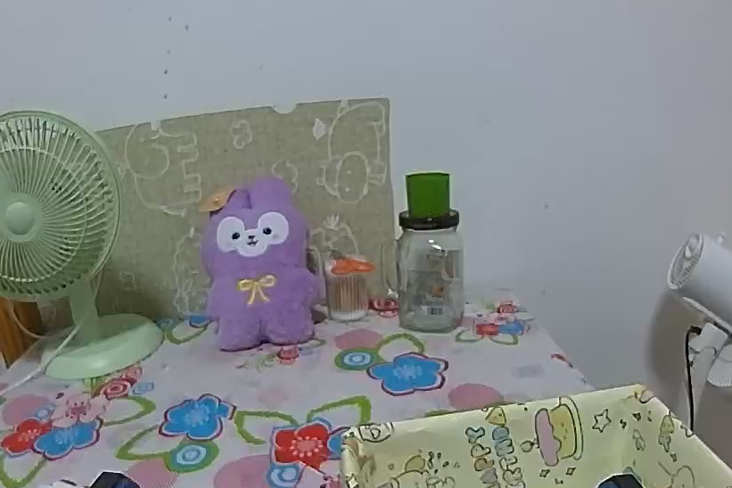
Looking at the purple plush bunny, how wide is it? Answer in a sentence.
The span of the purple plush bunny from edge to edge is 12.5 cm.
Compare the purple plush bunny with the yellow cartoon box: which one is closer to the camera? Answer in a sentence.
Of the purple plush bunny and the yellow cartoon box, nearest the camera position is the yellow cartoon box.
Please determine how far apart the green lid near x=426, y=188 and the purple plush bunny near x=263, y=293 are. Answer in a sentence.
The green lid near x=426, y=188 and the purple plush bunny near x=263, y=293 are 22.3 cm apart.
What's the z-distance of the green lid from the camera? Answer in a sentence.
In camera coordinates, the green lid has a depth of 60.6 cm.
